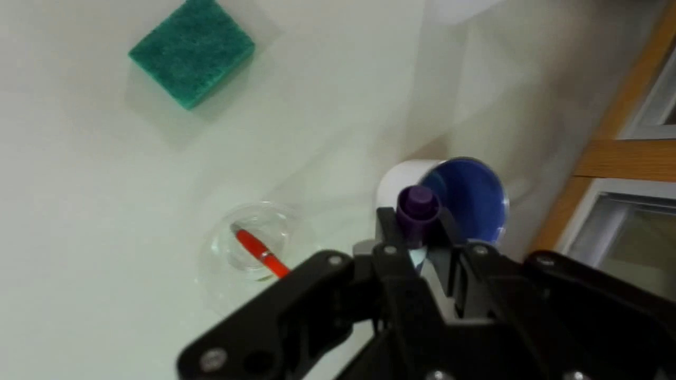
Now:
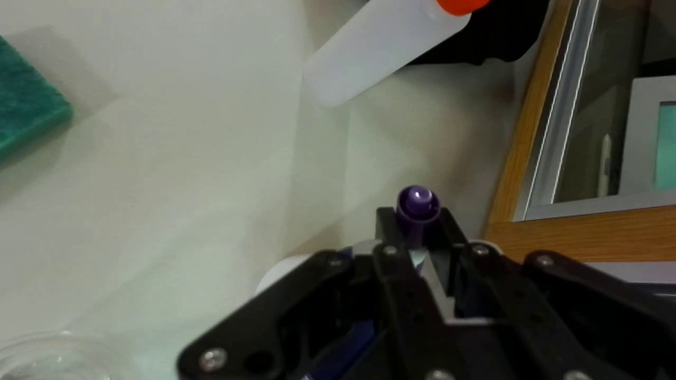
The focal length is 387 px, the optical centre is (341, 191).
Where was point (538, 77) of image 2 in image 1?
out of view
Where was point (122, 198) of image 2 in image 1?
[288, 113]
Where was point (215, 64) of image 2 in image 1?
out of view
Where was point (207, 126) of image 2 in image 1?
[345, 52]
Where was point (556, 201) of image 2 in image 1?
[667, 123]
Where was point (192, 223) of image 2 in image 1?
[335, 132]
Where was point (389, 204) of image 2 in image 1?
[497, 117]
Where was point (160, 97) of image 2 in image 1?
[310, 30]
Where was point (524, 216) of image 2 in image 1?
[629, 135]
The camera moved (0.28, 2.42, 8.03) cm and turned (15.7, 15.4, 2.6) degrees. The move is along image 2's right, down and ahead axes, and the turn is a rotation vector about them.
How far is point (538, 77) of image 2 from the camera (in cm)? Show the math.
In image 1: out of view, so can't triangulate
Estimated depth ≈ 44.3 cm
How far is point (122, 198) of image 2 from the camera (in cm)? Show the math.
In image 1: (288, 113)
Lens distortion: small
Without the rotation = (288, 113) rotated by (-15.7, -15.4, -2.6) degrees = (175, 224)
Parallax in x = 175 - 122 = 53 px
Pixels from centre = 175 - 341 = -166 px
Depth = (focal length × move right - pixels from centre × move ahead) / parallax = (387 × 0.28 - (-166) × 8.03) / 53 = (108.36 - (-1332.98)) / 53 = 1441.34 / 53 = 27.2 cm
